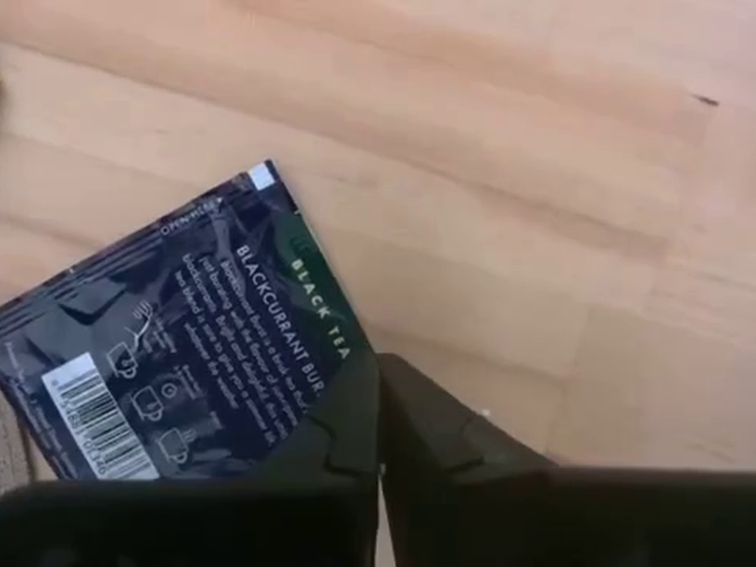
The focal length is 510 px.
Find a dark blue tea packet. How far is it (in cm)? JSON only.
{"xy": [166, 356], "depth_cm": 11.2}
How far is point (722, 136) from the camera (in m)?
0.105
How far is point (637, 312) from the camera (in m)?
0.109
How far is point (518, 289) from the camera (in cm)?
11.0
